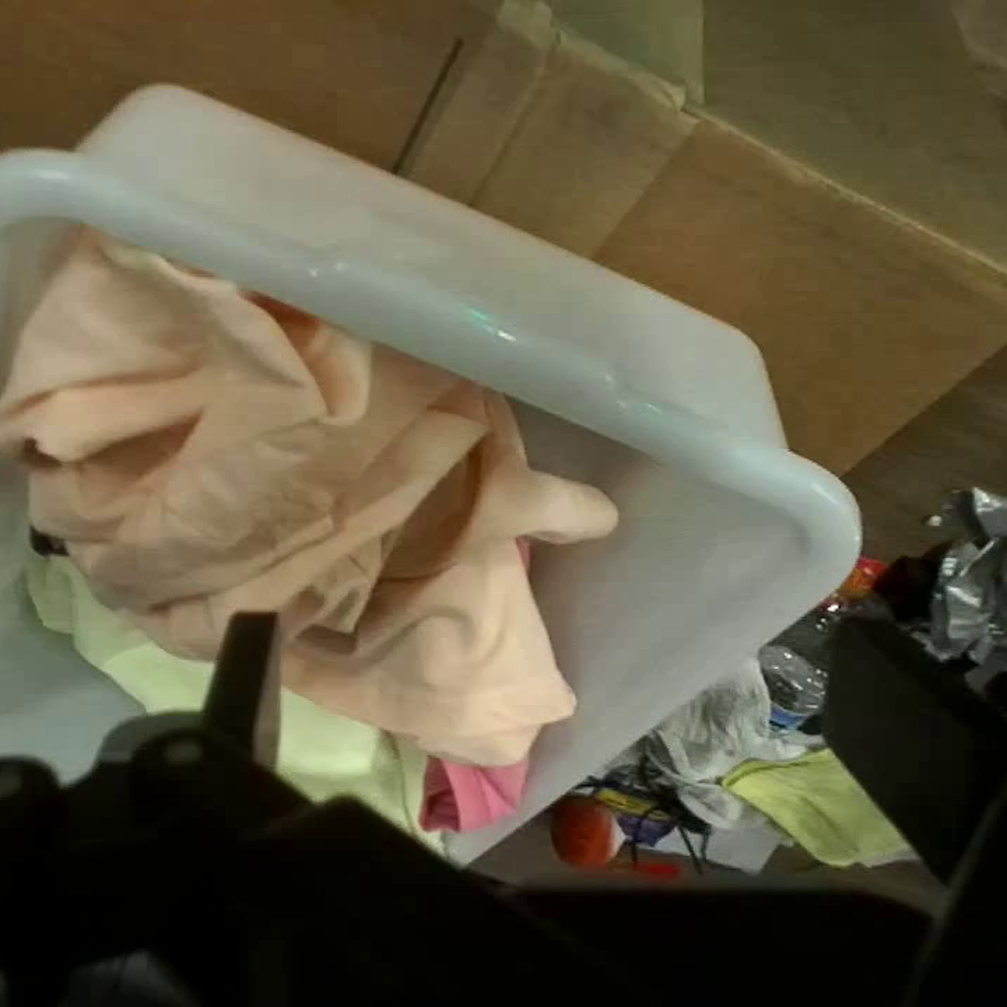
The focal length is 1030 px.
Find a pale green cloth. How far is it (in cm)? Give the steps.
Position in the image: (803, 792)
Edge pixels: (769, 762), (888, 855)
Size in the image = sqrt((888 - 769)**2 + (855 - 762)**2) = 151 px
True size ~ 14.2 cm
Distance from the camera = focal length * true size / size in the image = 1030 * 14.2 / 151 = 96.9 cm
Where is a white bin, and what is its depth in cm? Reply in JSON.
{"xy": [635, 382], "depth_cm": 26.5}
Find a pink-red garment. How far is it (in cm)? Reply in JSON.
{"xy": [467, 795], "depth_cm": 42.3}
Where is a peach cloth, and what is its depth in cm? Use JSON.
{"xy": [281, 473], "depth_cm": 28.3}
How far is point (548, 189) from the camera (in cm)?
32.7
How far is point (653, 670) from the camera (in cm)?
36.1
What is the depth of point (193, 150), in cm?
27.3
